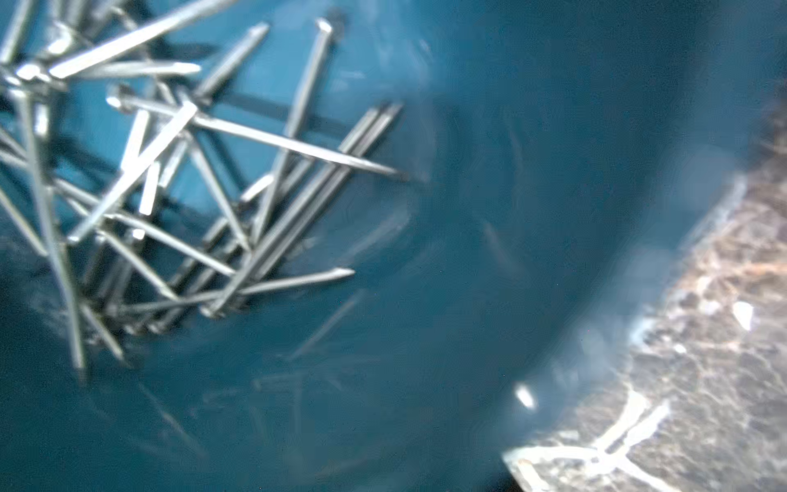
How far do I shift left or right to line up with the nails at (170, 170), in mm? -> 66 millimeters to the left.
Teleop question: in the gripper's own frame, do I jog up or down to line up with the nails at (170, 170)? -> Up.
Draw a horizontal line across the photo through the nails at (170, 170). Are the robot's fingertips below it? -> Yes.
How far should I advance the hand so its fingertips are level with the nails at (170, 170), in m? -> 0.020 meters.
